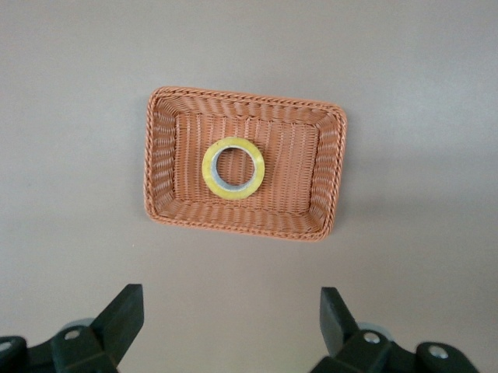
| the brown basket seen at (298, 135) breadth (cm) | 24 |
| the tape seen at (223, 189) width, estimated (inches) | 4 |
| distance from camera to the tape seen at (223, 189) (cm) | 55 |
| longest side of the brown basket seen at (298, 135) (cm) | 34 |
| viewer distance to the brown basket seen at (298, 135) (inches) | 22 |
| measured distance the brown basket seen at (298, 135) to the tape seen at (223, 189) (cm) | 17 |
